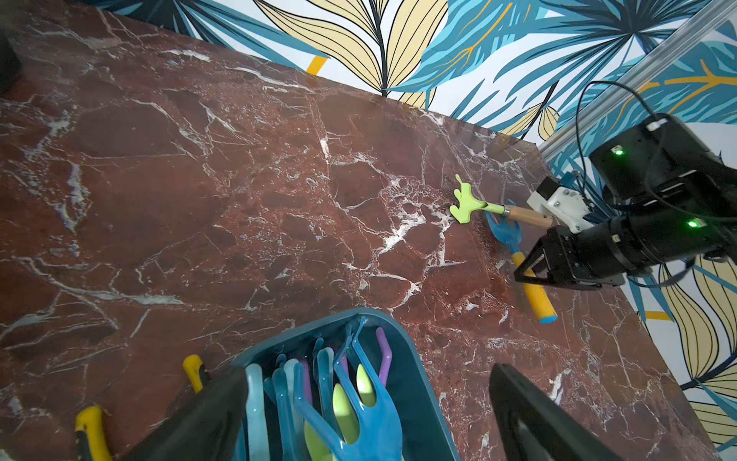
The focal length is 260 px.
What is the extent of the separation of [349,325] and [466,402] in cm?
18.2

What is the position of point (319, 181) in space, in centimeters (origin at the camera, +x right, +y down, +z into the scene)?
(-6.6, -6.1, 35.3)

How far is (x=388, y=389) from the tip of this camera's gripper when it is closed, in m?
0.185

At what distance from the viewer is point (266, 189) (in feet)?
1.029

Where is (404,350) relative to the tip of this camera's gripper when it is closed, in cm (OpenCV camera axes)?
(3.2, 5.0, 13.3)

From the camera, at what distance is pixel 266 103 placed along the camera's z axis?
379mm

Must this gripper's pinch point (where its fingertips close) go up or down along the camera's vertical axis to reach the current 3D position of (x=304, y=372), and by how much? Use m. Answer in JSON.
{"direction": "down", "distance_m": 0.054}

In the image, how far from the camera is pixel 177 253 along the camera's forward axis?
0.243 meters

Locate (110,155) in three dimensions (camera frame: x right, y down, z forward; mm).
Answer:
(-258, -70, 258)

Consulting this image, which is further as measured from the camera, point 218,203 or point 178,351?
point 218,203

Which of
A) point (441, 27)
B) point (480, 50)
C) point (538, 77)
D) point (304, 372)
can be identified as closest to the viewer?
point (304, 372)

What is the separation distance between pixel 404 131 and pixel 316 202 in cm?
25.2

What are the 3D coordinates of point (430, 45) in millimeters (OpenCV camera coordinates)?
(112, -307, 459)

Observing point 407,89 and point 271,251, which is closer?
point 271,251

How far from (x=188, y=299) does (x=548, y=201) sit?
0.446 meters

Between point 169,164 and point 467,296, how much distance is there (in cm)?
40.0

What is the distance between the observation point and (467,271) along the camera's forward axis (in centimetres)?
39.2

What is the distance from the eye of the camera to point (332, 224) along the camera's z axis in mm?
330

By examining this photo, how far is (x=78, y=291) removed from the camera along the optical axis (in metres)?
0.203

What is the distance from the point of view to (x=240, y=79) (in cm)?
37.9

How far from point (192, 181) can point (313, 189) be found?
133mm

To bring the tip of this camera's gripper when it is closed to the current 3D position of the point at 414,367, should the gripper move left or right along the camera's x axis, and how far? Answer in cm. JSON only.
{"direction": "right", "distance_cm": 4.0}

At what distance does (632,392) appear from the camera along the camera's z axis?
1.386ft

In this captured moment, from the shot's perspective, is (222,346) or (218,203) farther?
(218,203)

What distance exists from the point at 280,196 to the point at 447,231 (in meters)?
0.258

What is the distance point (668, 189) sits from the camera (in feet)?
0.801

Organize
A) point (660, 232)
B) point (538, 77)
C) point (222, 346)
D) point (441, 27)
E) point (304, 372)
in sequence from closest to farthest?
point (304, 372) → point (222, 346) → point (660, 232) → point (441, 27) → point (538, 77)
